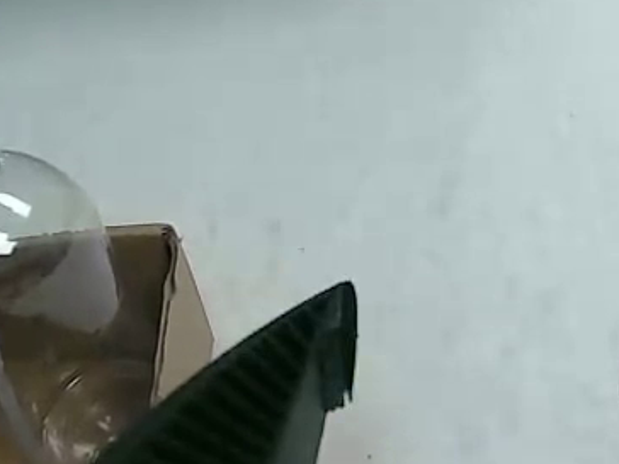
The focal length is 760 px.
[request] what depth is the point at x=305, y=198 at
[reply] 28.8 centimeters.
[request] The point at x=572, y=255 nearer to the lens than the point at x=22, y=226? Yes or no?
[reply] No.
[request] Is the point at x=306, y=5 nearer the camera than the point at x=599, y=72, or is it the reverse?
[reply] The point at x=599, y=72.
